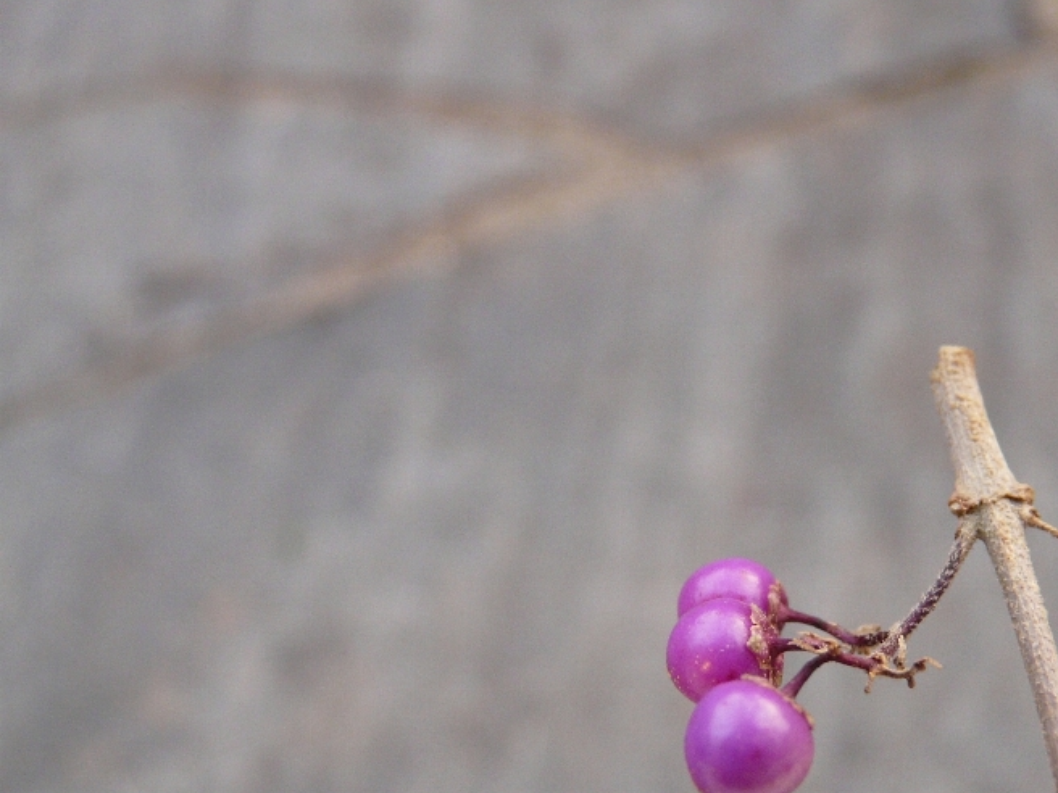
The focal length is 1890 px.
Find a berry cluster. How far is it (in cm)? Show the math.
Position in the image: (750, 676)
Endpoints: (686, 753), (960, 537)
Apparent span = √((960 − 686)² + (753 − 537)²) = 349 px
True span ≈ 1.1 cm
Distance from the camera = focal length × true span / apparent span = 1890 × 1.1 / 349 = 6.0 cm
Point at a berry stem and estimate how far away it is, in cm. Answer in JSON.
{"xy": [934, 590], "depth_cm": 5.5}
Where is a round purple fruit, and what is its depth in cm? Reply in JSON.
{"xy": [747, 745], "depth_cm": 5.7}
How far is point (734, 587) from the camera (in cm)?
6.1
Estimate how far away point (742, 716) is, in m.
0.057
